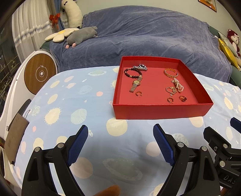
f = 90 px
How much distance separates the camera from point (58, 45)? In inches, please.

30.1 in

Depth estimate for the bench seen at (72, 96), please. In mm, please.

269 mm

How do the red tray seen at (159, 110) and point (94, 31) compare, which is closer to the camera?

The red tray seen at (159, 110)

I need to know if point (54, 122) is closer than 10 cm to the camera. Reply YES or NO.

NO

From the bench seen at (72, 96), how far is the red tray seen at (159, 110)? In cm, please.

25.2 cm

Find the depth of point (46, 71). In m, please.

0.726 m

